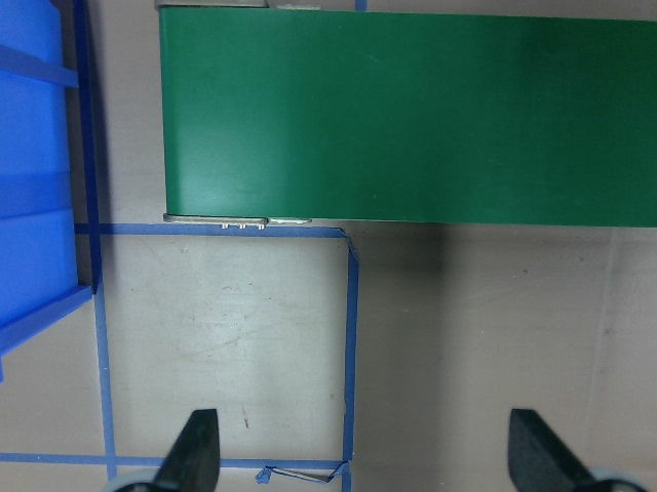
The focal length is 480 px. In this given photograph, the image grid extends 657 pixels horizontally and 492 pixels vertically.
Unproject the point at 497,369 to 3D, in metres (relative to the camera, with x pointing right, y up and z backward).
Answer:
(0.162, -0.119, -0.465)

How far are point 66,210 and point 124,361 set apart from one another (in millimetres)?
154

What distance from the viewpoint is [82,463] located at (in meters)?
0.484

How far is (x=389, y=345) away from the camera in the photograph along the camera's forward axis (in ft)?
1.511

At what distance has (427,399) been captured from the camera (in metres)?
0.471

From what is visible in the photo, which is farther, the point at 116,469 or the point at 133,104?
the point at 116,469

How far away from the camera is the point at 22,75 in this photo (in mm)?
338

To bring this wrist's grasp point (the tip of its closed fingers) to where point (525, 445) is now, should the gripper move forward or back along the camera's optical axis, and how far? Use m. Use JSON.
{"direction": "back", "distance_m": 0.027}

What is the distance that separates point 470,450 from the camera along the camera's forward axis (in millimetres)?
481

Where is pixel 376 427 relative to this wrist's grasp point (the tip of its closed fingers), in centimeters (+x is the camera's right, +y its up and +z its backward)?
(3.3, -12.3, -31.6)

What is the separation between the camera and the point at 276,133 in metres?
0.356

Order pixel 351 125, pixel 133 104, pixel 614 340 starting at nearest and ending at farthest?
1. pixel 351 125
2. pixel 133 104
3. pixel 614 340

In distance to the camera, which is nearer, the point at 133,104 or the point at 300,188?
the point at 300,188

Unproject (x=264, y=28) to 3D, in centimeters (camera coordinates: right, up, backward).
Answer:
(-4.8, 15.8, -34.1)

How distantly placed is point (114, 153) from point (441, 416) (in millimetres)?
399

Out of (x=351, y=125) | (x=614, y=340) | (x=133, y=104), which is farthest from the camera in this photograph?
(x=614, y=340)

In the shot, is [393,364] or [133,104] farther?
[393,364]

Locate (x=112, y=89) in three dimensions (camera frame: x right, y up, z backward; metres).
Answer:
(-0.191, 0.139, -0.416)

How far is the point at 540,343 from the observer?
46.0 centimetres

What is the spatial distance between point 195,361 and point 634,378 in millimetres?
431

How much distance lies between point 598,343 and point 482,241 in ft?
0.510

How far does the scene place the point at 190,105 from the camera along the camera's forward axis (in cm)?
35.2

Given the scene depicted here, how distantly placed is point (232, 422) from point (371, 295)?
190 millimetres

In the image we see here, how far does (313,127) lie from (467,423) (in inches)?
12.91

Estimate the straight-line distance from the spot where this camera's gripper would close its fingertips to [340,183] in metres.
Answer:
0.228

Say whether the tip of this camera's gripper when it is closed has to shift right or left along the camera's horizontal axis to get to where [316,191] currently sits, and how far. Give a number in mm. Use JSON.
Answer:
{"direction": "left", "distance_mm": 23}

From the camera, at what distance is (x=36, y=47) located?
368 mm
